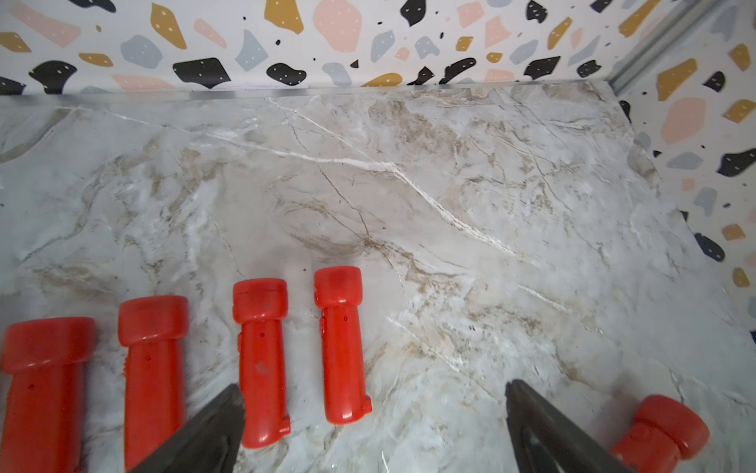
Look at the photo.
The camera depth at the glossy red plastic flashlight at (340, 280) is 9.2 inches.
The TCP must translate sideways to align with the glossy red plastic flashlight at (340, 280), by 1.2 inches to the left.
